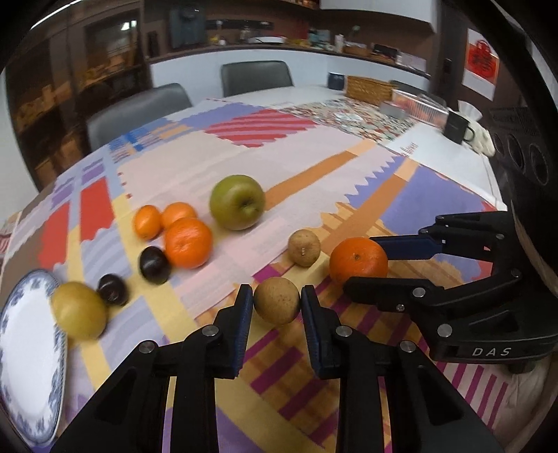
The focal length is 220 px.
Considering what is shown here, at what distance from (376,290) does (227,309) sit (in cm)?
8.1

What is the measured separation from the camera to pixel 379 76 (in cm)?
124.8

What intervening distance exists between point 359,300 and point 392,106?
67.2cm

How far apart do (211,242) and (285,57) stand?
1649 millimetres

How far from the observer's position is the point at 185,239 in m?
0.145

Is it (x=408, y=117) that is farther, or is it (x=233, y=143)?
(x=408, y=117)

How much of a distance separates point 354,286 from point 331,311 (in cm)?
3.2

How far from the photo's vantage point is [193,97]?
0.949 metres

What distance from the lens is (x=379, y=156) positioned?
30.8cm

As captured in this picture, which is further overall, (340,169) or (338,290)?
(340,169)

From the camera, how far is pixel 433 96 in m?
0.685

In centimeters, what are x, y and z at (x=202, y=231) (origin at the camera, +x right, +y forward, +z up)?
(-5.5, 15.2, 0.4)

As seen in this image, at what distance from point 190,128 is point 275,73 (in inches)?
28.15

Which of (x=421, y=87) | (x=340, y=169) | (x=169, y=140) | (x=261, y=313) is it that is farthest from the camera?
(x=421, y=87)

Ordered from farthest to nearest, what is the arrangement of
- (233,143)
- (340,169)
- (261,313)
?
(233,143) → (340,169) → (261,313)

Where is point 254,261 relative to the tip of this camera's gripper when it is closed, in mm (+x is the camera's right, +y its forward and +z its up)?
(-18, 41, 15)

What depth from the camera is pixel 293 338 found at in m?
0.129

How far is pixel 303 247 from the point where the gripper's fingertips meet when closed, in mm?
41

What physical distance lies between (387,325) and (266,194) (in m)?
0.174

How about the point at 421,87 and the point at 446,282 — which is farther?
the point at 421,87

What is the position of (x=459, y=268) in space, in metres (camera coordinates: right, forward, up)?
(0.187, 0.158, -0.032)

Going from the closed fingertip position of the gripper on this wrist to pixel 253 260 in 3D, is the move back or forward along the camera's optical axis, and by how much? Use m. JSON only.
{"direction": "forward", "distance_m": 0.041}

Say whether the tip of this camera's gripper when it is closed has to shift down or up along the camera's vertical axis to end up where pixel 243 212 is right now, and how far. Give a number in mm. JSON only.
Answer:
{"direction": "up", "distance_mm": 55}

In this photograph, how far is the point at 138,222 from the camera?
16.9cm

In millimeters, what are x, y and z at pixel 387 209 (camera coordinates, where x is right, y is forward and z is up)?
(125, 217, 31)

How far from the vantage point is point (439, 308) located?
7.3 centimetres

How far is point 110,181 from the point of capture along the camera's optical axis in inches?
10.76
